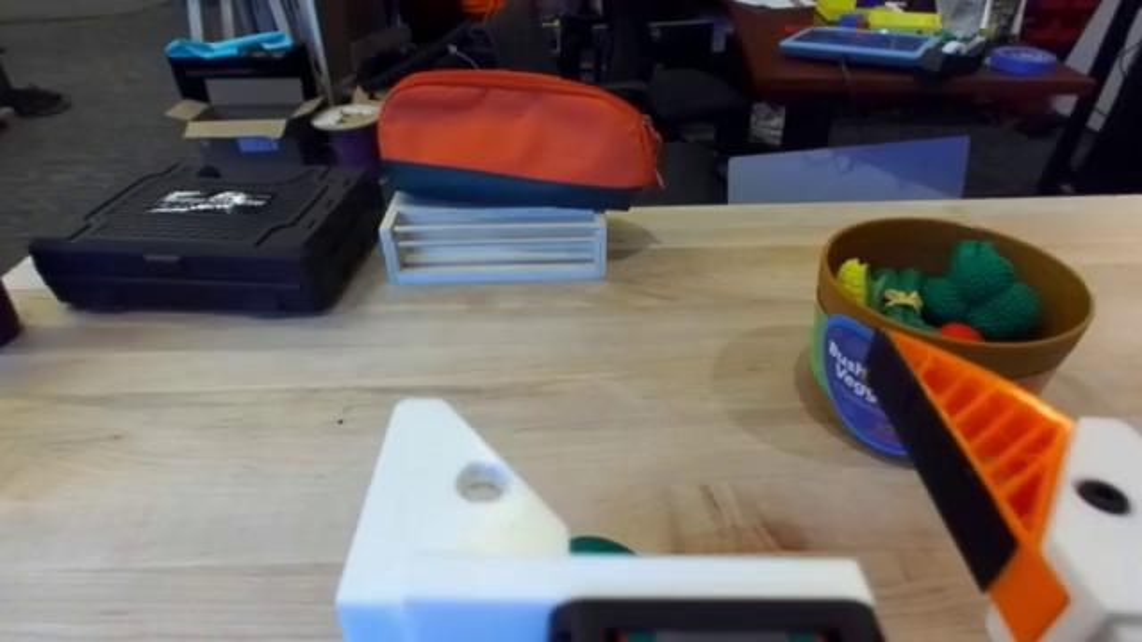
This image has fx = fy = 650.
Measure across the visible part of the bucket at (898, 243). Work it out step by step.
Actual span: about 15.0 cm
Edge pixels: (814, 370), (1053, 257)
Apparent span = sqrt((1053 - 814)^2 + (370 - 257)^2) = 264 px
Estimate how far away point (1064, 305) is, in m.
0.361
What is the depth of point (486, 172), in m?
0.545
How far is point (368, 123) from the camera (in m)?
2.763
